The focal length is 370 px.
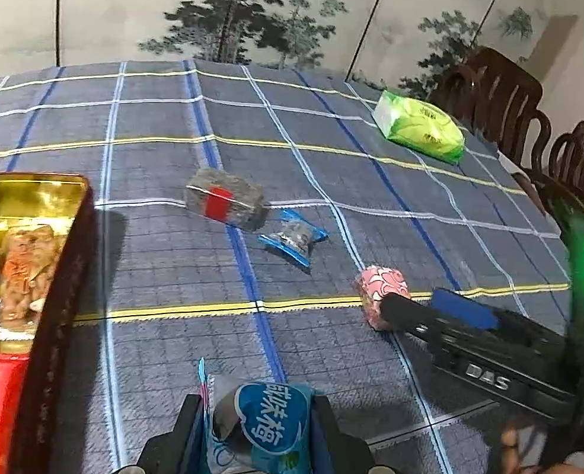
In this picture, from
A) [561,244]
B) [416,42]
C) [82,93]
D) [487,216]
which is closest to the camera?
[82,93]

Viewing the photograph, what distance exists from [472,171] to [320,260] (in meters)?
0.430

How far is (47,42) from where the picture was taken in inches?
31.24

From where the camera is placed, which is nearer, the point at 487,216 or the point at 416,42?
the point at 487,216

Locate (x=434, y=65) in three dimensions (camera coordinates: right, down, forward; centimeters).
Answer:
(59.5, -74.3, 133.3)

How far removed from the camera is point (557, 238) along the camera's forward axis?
0.553 metres

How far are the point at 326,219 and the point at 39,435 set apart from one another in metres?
0.288

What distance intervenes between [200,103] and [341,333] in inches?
13.55

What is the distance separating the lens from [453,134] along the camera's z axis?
53.6 cm

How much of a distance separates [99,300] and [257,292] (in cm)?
11.1

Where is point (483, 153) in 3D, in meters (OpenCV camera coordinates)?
(0.405, -0.195, 0.691)

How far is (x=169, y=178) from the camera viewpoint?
0.324 metres

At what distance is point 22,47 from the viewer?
763 mm

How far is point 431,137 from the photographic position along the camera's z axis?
52.1cm

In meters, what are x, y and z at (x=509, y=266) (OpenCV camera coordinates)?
(0.278, 0.023, 0.407)

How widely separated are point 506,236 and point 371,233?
0.831 feet

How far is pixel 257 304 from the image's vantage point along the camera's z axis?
0.251 metres

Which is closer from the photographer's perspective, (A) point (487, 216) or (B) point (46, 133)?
(B) point (46, 133)

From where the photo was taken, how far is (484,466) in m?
0.208

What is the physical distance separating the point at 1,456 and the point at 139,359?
0.342 feet

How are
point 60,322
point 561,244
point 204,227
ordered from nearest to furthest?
point 60,322 → point 204,227 → point 561,244

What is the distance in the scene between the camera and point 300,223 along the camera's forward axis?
29.7 cm
